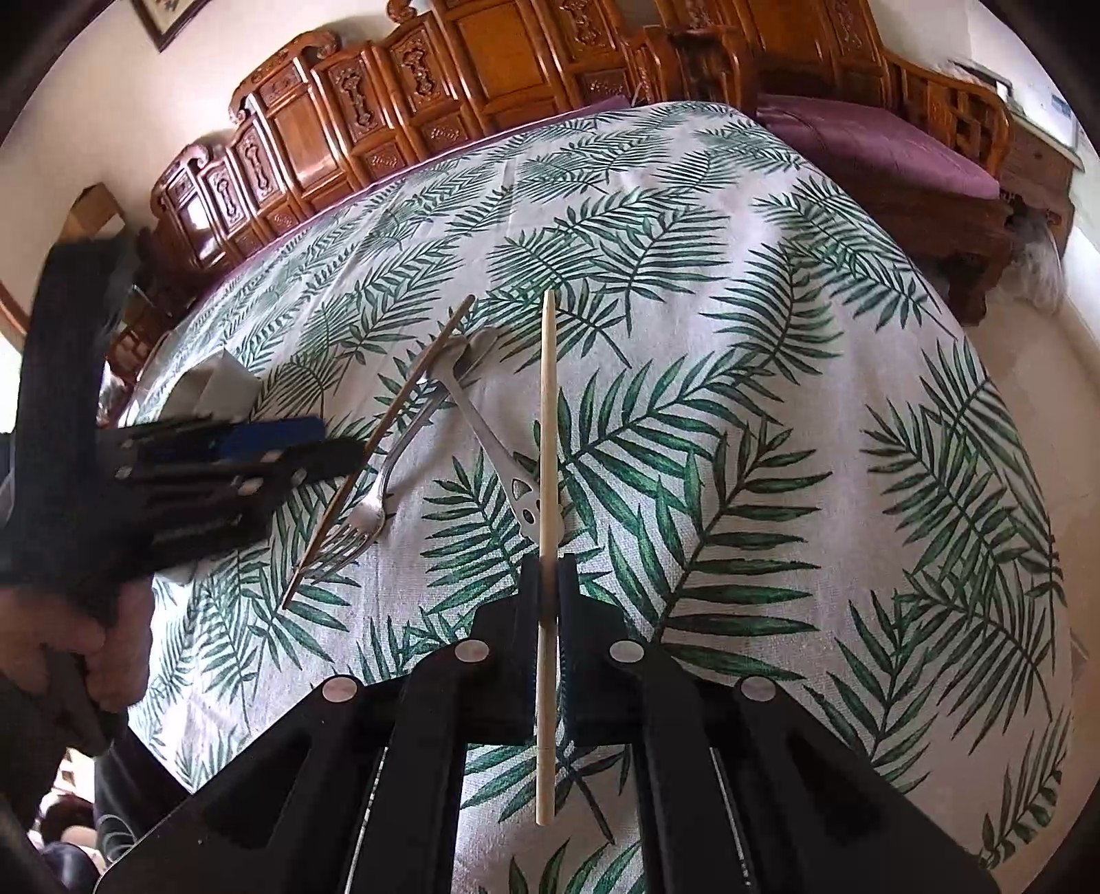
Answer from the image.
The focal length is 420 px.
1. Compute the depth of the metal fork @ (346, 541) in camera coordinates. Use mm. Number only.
205
